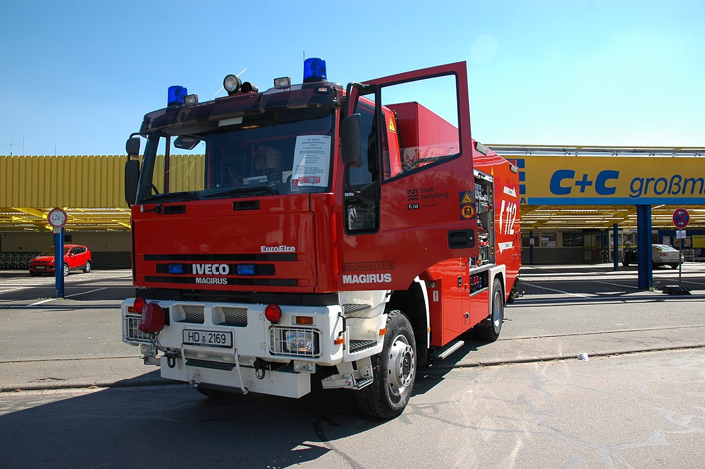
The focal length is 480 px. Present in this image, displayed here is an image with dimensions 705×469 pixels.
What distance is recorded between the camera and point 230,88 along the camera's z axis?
14.9 ft

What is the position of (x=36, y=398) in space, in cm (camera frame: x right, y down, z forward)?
(-369, 191, 564)

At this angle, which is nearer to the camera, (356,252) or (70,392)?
(356,252)

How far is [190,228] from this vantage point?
435cm

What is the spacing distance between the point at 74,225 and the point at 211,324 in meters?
32.4

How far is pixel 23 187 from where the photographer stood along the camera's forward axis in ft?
55.7

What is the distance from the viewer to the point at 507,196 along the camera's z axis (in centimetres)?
912

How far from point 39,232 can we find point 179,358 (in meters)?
38.2

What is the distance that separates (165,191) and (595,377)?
5.65 meters

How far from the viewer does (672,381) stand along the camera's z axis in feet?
19.5

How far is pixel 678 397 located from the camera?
5.30 m

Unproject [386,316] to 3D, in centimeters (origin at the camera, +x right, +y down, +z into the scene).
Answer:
(31, 76, 448)

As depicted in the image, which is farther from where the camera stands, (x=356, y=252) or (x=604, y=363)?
(x=604, y=363)

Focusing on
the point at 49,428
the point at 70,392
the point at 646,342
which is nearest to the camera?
the point at 49,428

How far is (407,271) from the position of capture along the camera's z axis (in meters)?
4.03

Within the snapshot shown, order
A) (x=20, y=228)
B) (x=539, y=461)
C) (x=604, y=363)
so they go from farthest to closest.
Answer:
(x=20, y=228)
(x=604, y=363)
(x=539, y=461)

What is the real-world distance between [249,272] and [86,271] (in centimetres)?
3000

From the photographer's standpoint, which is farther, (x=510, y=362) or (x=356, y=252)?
(x=510, y=362)

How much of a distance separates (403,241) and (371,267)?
0.35m

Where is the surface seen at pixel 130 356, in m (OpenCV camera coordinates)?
(-3.46, 1.90, 7.53)

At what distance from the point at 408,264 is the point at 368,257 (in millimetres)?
338

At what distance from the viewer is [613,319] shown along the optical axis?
35.9 ft

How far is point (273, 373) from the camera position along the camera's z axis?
4023 millimetres
